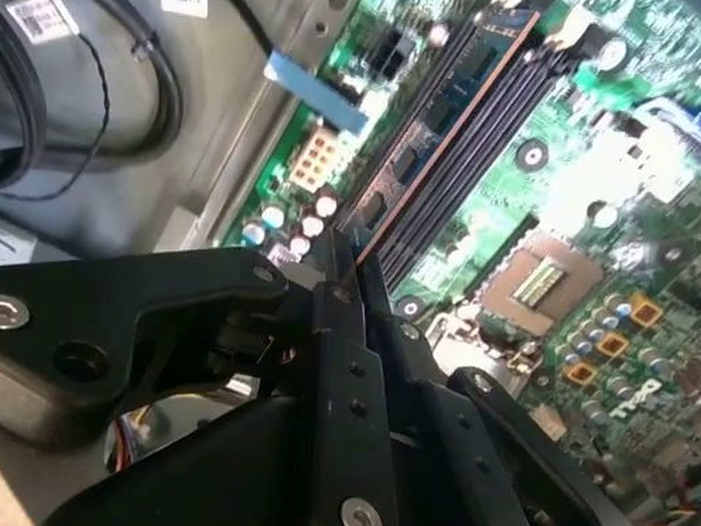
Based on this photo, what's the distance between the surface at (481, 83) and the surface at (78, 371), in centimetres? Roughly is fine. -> 12
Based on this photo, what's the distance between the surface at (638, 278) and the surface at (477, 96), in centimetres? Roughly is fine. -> 13
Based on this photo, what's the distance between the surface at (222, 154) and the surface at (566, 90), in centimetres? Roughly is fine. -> 12
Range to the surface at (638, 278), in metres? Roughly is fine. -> 0.22
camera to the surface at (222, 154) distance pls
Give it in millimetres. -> 201
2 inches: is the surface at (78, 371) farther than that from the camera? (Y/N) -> Y.
